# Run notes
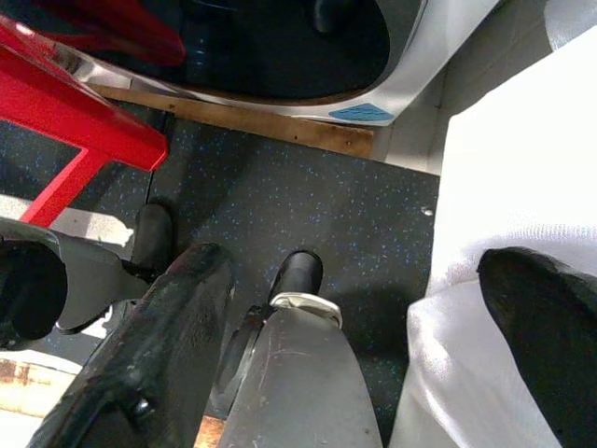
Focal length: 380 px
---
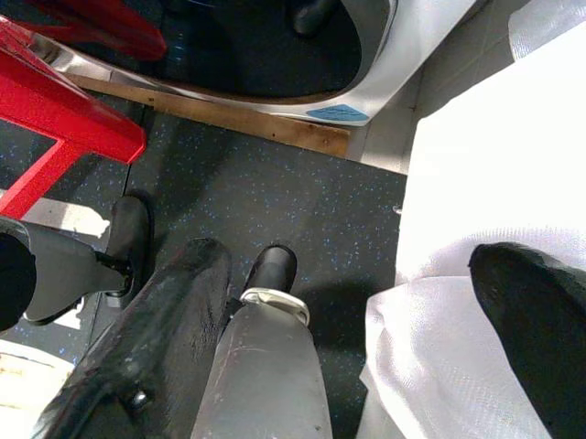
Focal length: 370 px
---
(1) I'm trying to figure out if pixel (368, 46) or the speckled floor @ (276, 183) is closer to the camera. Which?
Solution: Pixel (368, 46)
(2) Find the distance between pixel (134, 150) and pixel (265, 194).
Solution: 0.226 m
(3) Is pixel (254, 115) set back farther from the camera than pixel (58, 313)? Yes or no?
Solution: Yes
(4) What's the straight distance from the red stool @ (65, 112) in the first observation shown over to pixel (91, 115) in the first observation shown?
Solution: 0.037 m
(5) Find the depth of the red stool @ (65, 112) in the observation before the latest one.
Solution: 0.436 m
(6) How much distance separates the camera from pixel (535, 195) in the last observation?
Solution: 0.155 m
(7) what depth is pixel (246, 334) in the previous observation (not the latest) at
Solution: 0.251 m
